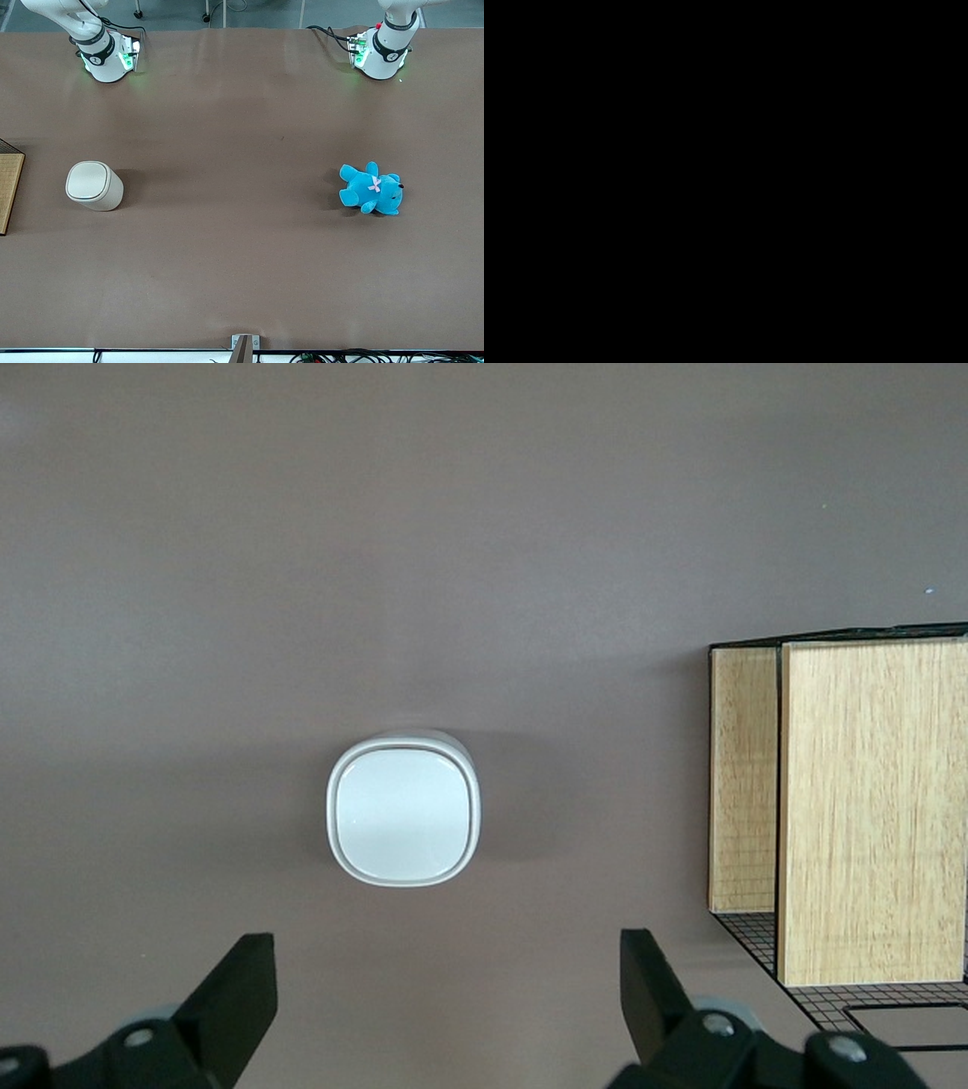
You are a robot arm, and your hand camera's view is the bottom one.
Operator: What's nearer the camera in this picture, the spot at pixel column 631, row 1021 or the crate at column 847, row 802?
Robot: the spot at pixel column 631, row 1021
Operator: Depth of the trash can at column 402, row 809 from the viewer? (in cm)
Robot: 50.0 centimetres
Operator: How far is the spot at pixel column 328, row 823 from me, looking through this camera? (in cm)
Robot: 50.2 centimetres
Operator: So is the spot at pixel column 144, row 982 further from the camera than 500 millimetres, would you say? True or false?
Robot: true
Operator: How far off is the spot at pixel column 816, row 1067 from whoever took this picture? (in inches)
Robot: 3.5 inches
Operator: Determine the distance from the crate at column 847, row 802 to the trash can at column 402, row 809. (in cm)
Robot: 36.9 centimetres
